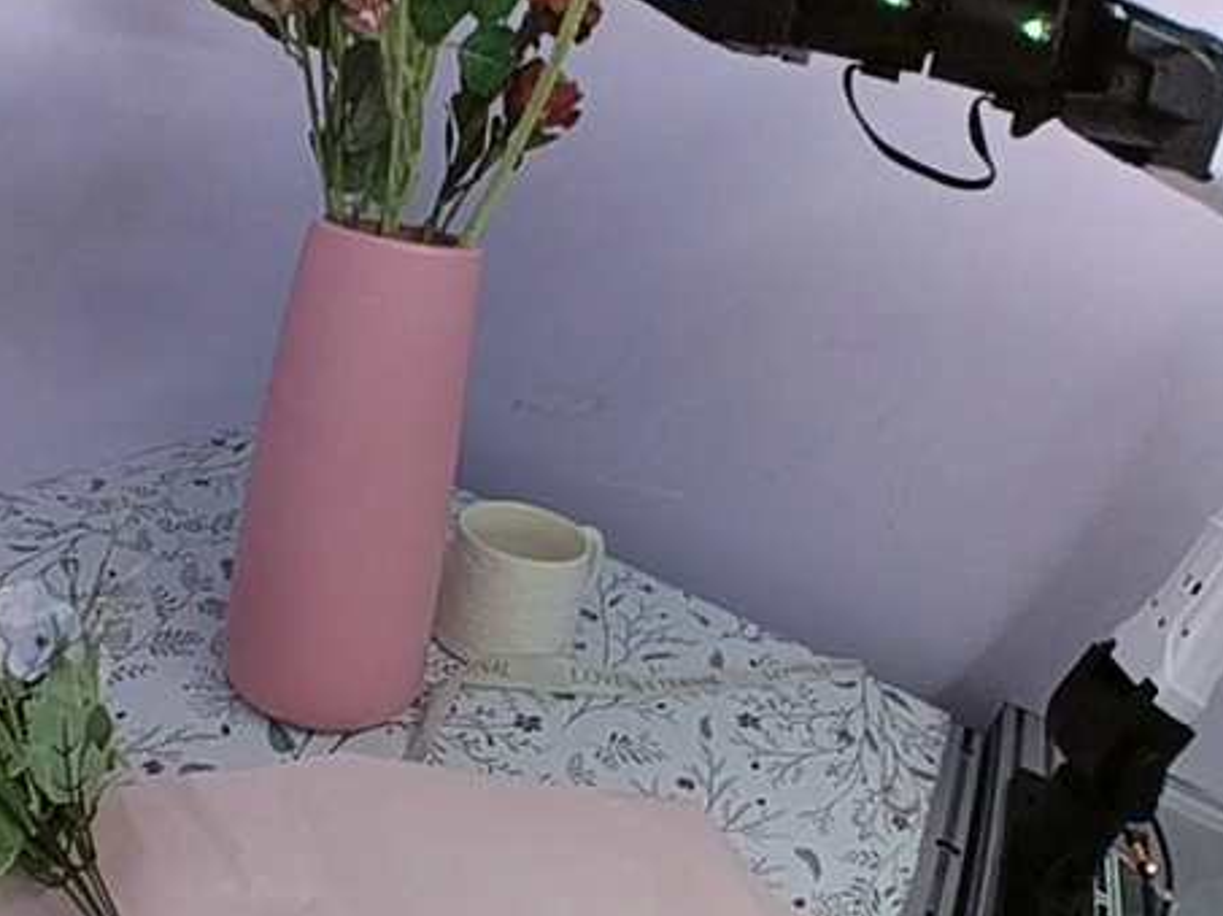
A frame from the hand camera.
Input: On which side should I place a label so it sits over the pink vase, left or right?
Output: left
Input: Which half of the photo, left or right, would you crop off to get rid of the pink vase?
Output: left
